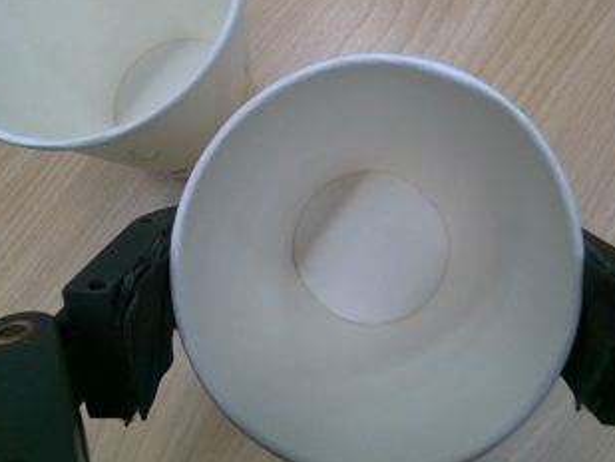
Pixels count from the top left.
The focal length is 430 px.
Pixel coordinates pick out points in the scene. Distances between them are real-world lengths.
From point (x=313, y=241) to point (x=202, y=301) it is 6.2 centimetres.
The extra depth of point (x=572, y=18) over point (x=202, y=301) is 7.9 centimetres.
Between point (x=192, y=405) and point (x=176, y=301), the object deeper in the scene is point (x=192, y=405).
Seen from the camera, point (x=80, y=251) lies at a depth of 16.1 centimetres.
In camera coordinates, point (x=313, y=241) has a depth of 13.9 centimetres.
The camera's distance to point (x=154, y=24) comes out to 15.5 centimetres.
